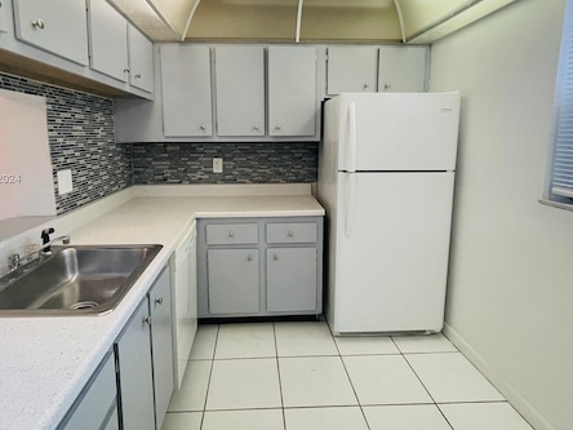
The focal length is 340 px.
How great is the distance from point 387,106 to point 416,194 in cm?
60

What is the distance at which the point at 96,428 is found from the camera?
0.91 m

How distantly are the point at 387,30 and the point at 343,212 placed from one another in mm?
1452

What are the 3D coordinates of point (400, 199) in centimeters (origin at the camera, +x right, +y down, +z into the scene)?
(73, -12, 223)

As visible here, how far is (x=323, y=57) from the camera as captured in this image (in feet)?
8.11

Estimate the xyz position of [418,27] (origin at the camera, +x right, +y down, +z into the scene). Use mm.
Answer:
(918, -1315, 2266)

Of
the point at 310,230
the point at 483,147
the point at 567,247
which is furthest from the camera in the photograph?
the point at 310,230

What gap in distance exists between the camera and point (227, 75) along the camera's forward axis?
7.95 feet

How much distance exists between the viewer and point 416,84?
2.59 meters

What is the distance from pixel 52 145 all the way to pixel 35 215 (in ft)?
1.27

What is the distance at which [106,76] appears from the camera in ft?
5.20

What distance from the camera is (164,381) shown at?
5.20 ft

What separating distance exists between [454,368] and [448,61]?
2.01 metres

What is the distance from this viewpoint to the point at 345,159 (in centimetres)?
213

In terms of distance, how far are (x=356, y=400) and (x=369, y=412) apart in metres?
0.09

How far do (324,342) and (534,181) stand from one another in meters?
1.57

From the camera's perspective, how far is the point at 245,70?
7.96 feet

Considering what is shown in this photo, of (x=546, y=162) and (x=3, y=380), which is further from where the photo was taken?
(x=546, y=162)

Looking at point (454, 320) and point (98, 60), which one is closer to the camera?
point (98, 60)

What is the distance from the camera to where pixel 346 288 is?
2358 mm

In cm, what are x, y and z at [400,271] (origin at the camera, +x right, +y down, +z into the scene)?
(76, 36, 236)

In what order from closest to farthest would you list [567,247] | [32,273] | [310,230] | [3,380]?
[3,380], [32,273], [567,247], [310,230]
